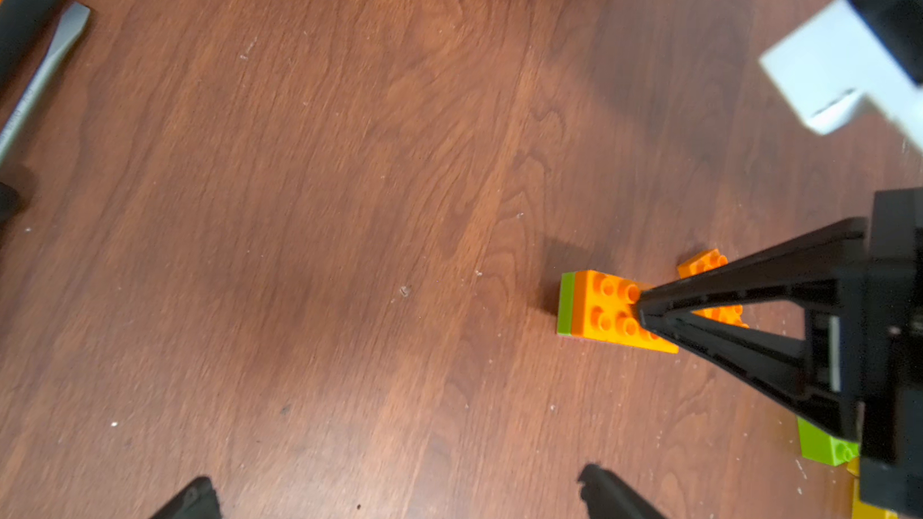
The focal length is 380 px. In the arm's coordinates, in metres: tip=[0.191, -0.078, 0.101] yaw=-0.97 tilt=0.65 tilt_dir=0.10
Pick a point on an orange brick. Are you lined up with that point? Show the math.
Orange brick: pixel (605, 295)
Going straight down, the gripper lands at: (337, 399)
Error right in the image ≈ 0.130 m
Error up in the image ≈ 0.047 m
Image right, in the arm's axes = (cos(yaw), sin(yaw)) = (cos(-0.97), sin(-0.97)) = (0.565, -0.825)
Image up, in the arm's axes = (-sin(yaw), cos(yaw)) = (0.825, 0.565)
Move = error right × image right + error up × image up = 0.130 × (0.565, -0.825) + 0.047 × (0.825, 0.565) = (0.112, -0.081) m
Goal = tip + move = (0.191, -0.078) + (0.112, -0.081) = (0.303, -0.159) m
Length of the move = √(0.112² + (-0.081)²) = 0.138 m
Lined up (within 0.02 m)? 0.138 ≥ 0.02, so no
